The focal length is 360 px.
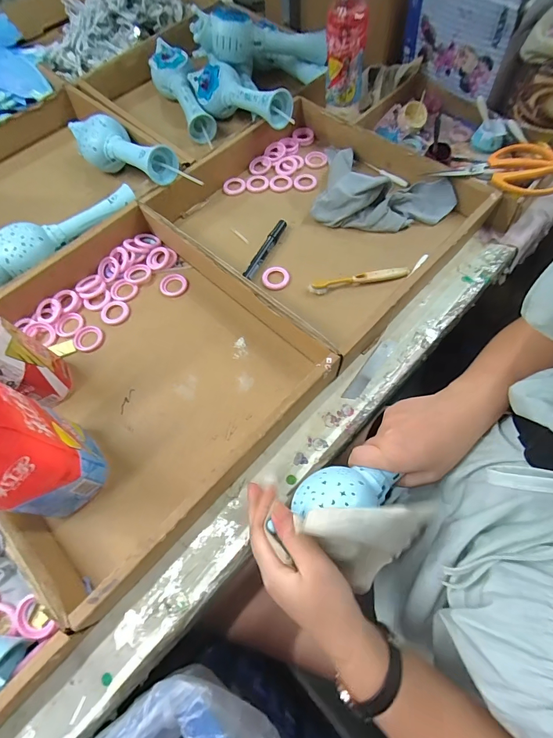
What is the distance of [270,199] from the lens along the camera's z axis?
1.875 feet

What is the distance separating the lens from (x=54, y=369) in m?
0.410

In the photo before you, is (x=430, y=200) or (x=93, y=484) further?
(x=430, y=200)

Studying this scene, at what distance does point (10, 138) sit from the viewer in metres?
0.609

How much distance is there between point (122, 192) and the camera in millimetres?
523

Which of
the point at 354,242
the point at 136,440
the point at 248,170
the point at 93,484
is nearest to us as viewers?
the point at 93,484

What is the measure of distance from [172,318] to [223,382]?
12.2 cm

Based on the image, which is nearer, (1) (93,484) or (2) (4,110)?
(1) (93,484)

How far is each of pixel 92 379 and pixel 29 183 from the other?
1.317 feet

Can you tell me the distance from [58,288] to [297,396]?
0.380 m

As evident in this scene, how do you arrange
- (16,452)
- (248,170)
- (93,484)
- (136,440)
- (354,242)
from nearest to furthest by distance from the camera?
1. (16,452)
2. (93,484)
3. (136,440)
4. (354,242)
5. (248,170)

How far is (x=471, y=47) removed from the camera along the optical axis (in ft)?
1.790

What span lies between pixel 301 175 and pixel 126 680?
0.678m

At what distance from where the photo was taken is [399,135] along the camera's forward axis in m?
0.597

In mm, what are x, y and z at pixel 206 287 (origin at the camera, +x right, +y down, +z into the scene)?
(-98, -114, 500)

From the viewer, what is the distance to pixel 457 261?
0.510 metres

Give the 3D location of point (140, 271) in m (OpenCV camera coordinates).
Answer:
(-0.194, -0.140, 0.509)

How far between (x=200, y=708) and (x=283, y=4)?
3.636 feet

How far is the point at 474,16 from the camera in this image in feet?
1.672

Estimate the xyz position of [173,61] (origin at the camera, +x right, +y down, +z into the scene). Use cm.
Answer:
(-18.4, -55.3, 63.9)

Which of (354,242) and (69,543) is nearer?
(69,543)

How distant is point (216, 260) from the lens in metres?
0.457

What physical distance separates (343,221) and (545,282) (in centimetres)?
34.3
